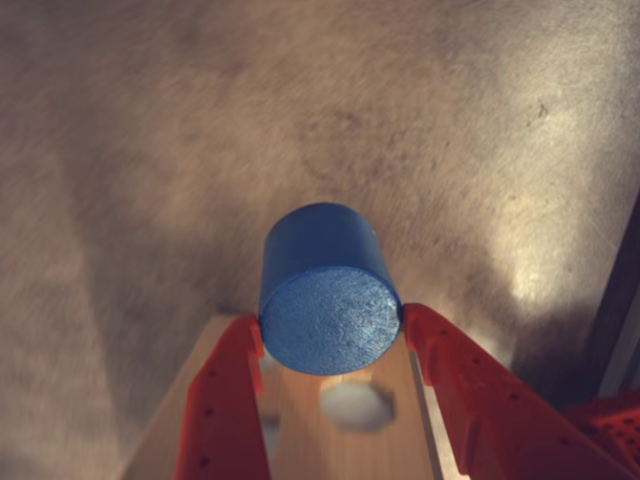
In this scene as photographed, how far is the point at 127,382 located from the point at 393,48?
28.0 cm

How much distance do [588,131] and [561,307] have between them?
14.0 cm

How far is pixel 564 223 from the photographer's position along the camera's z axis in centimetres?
41.8

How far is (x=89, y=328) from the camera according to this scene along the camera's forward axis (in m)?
0.435

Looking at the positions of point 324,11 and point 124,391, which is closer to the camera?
point 324,11

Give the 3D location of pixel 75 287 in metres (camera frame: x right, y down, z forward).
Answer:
(-0.122, 0.024, 0.404)

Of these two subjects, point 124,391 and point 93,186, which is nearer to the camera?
point 93,186

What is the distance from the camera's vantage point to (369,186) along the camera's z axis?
0.376 m

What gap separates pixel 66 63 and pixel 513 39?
17.0 centimetres

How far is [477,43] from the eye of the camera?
0.313 m

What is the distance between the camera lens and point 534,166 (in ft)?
1.245

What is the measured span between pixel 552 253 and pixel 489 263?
34 mm

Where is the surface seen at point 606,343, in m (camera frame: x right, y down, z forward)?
(0.164, 0.060, 0.460)

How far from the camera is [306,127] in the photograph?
1.110ft

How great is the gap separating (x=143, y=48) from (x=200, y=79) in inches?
1.01

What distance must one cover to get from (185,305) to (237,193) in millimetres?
94

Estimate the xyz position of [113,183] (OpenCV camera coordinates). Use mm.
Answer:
(-89, -25, 350)

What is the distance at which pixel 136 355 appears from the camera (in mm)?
466

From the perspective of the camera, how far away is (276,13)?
288mm

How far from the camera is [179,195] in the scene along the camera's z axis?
363 millimetres
